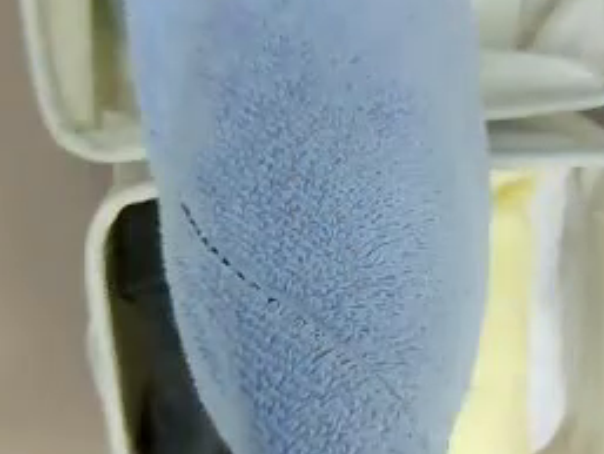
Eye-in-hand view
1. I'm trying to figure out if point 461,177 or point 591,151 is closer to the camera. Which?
Closer: point 461,177
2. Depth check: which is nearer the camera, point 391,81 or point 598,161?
That's point 391,81.
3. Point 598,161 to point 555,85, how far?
~0.043m
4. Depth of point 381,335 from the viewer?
That's 0.111m.
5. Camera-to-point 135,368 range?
Approximately 0.444m.
